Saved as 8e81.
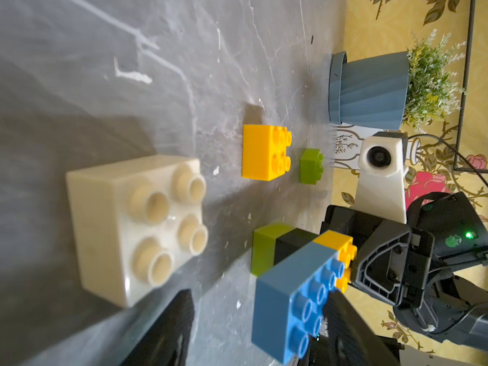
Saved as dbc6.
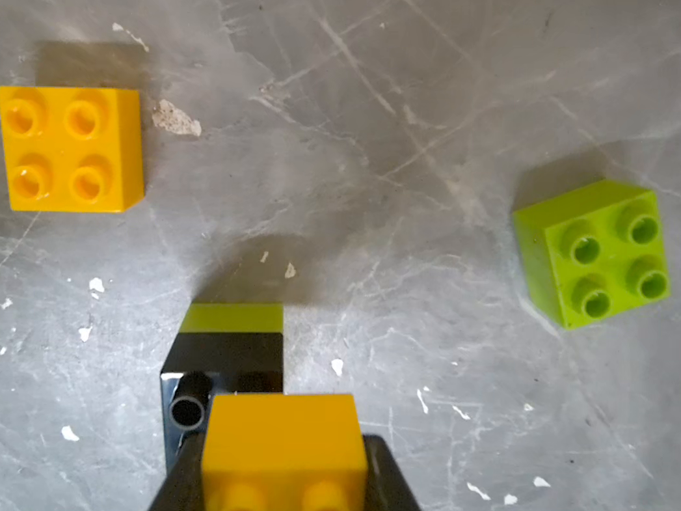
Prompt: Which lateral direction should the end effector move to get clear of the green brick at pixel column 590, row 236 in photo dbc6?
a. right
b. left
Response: b

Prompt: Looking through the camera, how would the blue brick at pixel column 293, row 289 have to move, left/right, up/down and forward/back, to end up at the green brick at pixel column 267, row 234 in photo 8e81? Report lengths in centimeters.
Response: Left 0.7cm / up 0.3cm / forward 7.2cm.

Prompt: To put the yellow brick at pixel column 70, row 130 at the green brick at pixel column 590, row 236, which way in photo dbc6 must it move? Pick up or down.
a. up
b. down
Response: b

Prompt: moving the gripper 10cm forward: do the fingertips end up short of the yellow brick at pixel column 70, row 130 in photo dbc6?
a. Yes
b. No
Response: b

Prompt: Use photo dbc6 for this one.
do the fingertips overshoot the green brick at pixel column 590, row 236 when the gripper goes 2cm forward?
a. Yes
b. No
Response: b

